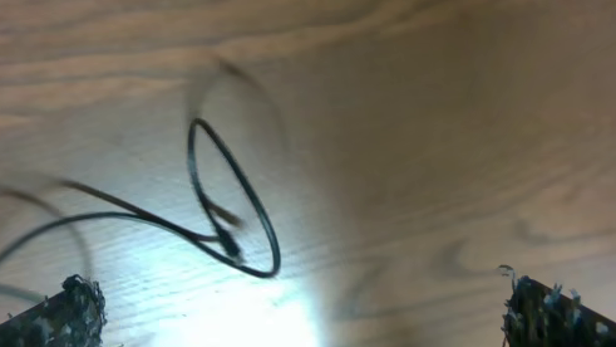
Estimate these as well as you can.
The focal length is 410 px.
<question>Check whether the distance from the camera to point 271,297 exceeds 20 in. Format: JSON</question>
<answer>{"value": false}</answer>
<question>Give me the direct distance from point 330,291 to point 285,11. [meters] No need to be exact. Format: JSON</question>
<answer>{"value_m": 0.22}</answer>
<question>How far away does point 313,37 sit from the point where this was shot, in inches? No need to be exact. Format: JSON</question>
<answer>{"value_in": 11}</answer>
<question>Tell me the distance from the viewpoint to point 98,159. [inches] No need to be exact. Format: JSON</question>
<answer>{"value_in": 11}</answer>
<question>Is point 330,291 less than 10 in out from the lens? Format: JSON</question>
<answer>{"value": false}</answer>
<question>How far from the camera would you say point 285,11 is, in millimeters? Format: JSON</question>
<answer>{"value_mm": 281}</answer>
